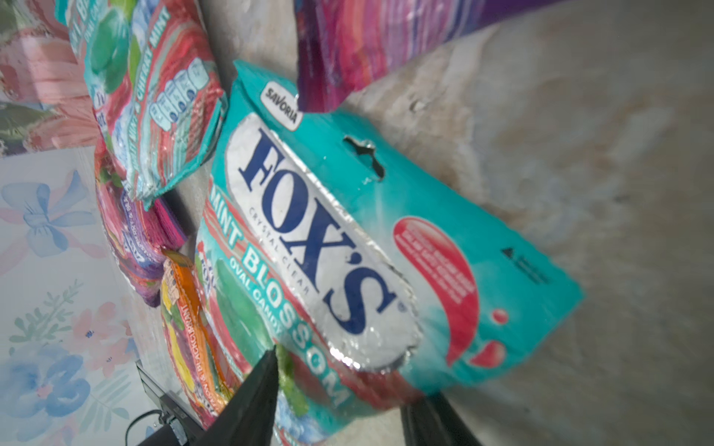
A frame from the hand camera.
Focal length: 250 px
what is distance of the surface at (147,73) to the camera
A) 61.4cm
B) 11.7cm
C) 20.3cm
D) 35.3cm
B) 11.7cm

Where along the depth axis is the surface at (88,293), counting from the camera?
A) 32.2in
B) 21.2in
B) 21.2in

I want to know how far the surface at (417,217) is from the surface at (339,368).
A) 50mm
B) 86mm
A) 50mm

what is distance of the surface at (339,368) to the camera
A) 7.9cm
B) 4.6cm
A) 7.9cm

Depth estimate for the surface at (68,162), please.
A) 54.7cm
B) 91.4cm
A) 54.7cm

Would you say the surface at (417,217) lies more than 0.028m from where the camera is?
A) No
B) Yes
B) Yes

